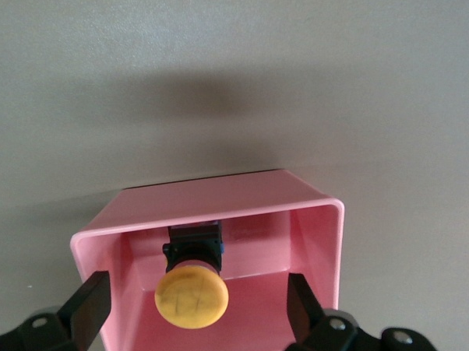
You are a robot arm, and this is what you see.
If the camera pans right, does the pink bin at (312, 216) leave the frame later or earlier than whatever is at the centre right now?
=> later
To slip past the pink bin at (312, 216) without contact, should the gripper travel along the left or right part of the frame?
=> left
